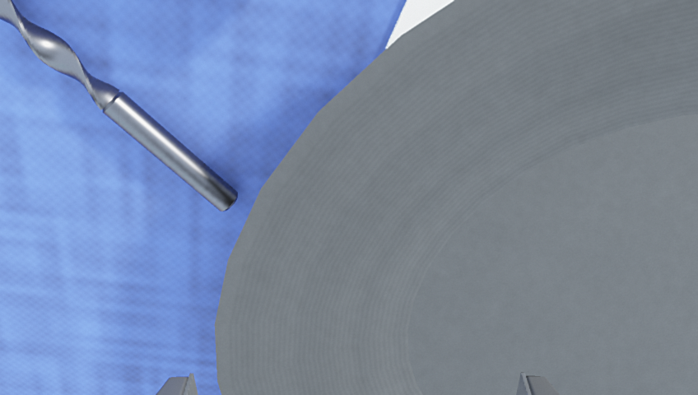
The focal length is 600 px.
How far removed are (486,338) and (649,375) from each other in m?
0.05

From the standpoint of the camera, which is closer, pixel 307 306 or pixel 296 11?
pixel 296 11

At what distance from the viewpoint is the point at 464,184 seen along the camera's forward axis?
0.13 m

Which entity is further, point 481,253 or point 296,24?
point 481,253

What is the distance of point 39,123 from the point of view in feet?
0.44

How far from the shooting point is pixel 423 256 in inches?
5.83

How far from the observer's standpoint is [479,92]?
0.373 ft

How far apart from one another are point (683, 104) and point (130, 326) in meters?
0.15

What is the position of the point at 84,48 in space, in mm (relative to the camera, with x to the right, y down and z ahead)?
(-55, -31, 125)

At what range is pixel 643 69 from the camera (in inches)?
4.58

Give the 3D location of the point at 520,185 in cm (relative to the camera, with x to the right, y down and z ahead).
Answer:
(4.0, -0.3, 13.8)

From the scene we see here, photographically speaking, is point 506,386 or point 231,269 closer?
point 231,269

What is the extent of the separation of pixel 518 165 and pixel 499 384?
77 millimetres

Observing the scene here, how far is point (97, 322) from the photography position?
0.17 meters

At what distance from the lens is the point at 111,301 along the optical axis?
166 millimetres

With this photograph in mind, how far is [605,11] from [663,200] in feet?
0.19

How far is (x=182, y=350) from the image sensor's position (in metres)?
0.18
